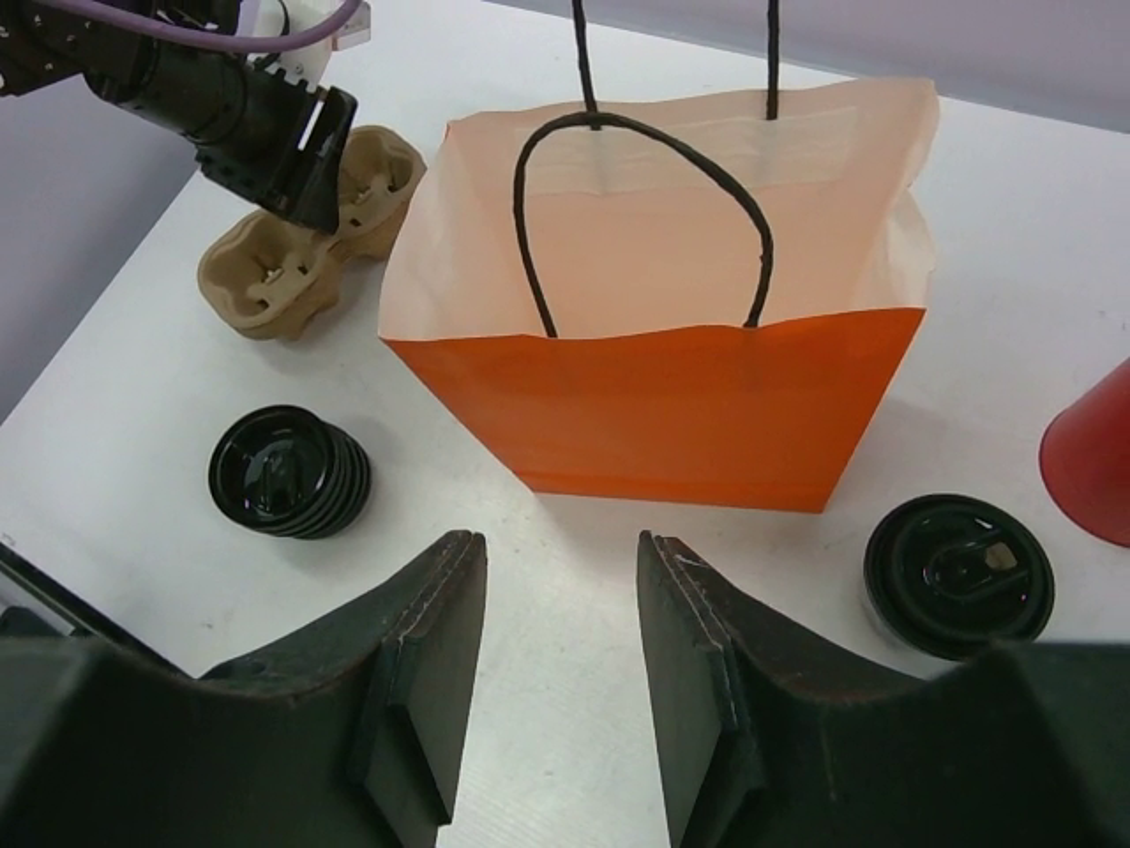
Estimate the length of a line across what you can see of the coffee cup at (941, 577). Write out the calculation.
Physical size ≈ 8.7 cm
Edges: (871, 599), (1042, 548)
Apparent size = √((1042 − 871)² + (599 − 548)²) = 178 px
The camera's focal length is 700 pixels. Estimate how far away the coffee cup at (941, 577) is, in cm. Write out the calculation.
Depth = focal length × physical size / apparent size = 700 × 8.7 / 178 = 34.2 cm
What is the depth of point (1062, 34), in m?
0.528
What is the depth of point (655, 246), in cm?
37.2
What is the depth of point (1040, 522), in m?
0.451
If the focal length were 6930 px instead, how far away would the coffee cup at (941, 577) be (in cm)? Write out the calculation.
Depth = focal length × physical size / apparent size = 6930 × 8.7 / 178 = 338.7 cm
